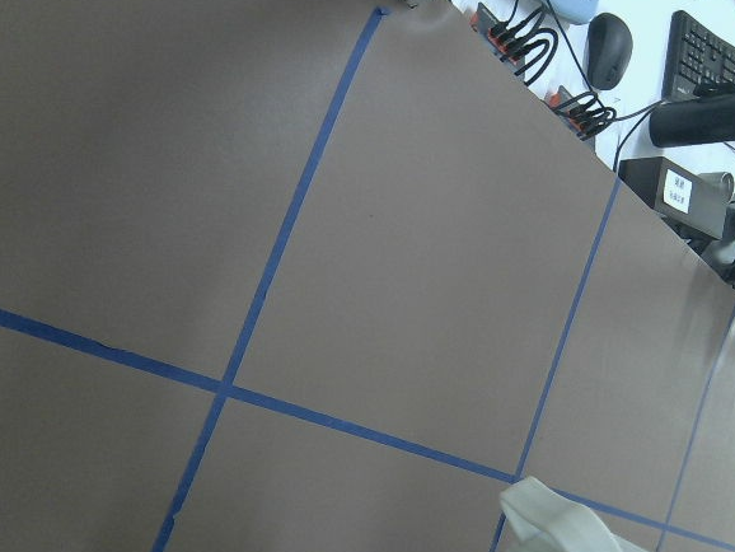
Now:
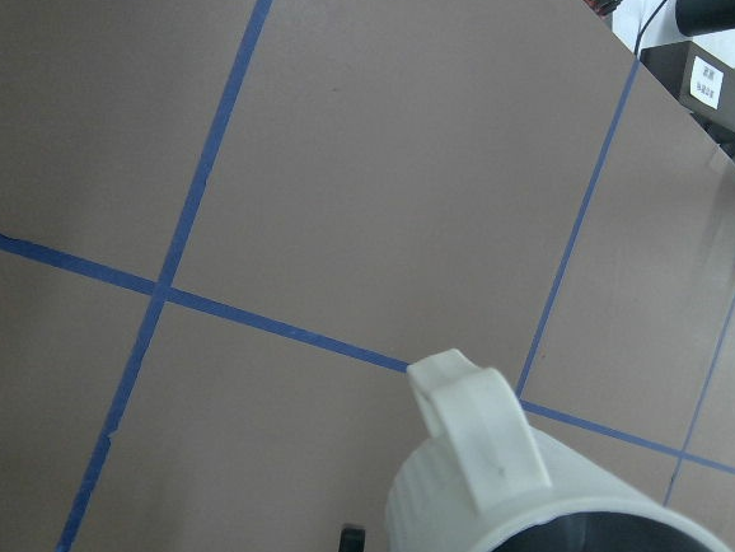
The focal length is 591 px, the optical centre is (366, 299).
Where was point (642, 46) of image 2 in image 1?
[621, 158]
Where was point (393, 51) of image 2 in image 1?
[418, 182]
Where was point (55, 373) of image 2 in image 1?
[135, 462]
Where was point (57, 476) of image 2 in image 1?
out of view
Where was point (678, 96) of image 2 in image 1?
[653, 204]
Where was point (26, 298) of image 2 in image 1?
[117, 398]
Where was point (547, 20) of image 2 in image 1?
[543, 151]
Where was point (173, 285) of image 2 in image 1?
[234, 383]
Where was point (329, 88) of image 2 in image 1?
[367, 215]
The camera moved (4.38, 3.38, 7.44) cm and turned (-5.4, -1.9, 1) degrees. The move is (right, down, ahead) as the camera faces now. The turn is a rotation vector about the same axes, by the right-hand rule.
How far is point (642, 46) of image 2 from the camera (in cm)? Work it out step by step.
Match in image 1: (621, 158)
Lens distortion: small
Without the rotation = (621, 158) rotated by (5.4, 1.9, -1) degrees = (649, 90)
Parallax in y = 90 - 46 = 44 px
Pixels from centre = 90 - 299 = -209 px
Depth = (focal length * move down - pixels from centre * move ahead) / parallax = (591 * 3.38 - (-209) * 7.44) / 44 = (1997.58 - (-1554.96)) / 44 = 3552.54 / 44 = 80.7 cm
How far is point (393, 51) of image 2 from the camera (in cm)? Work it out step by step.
Match in image 1: (418, 182)
Lens distortion: small
Without the rotation = (418, 182) rotated by (5.4, 1.9, -1) degrees = (437, 121)
Parallax in y = 121 - 51 = 70 px
Pixels from centre = 121 - 299 = -178 px
Depth = (focal length * move down - pixels from centre * move ahead) / parallax = (591 * 3.38 - (-178) * 7.44) / 70 = (1997.58 - (-1324.32)) / 70 = 3321.9 / 70 = 47.5 cm
